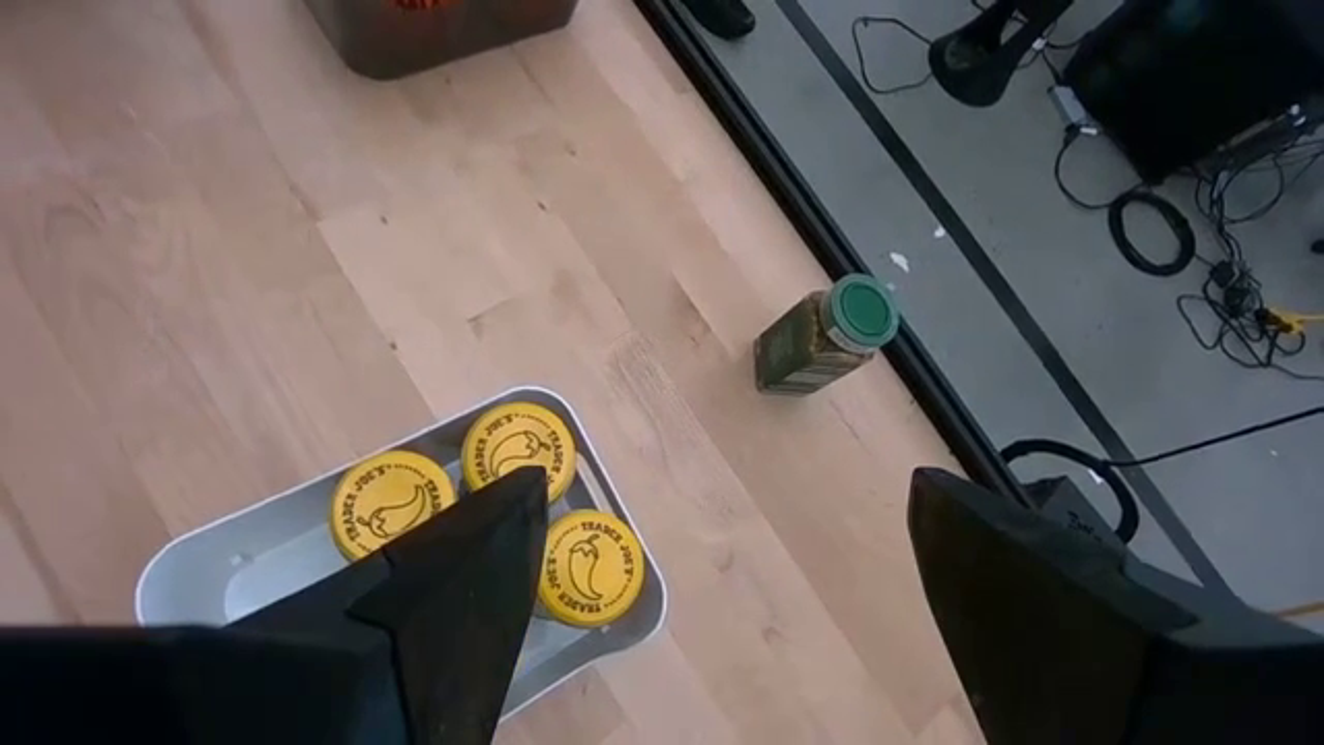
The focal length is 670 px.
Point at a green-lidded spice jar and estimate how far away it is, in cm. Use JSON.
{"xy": [830, 334], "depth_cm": 38.1}
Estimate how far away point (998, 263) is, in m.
1.736
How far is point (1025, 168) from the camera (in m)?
1.876
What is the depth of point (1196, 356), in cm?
186.4
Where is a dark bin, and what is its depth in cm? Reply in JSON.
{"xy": [394, 38], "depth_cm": 42.4}
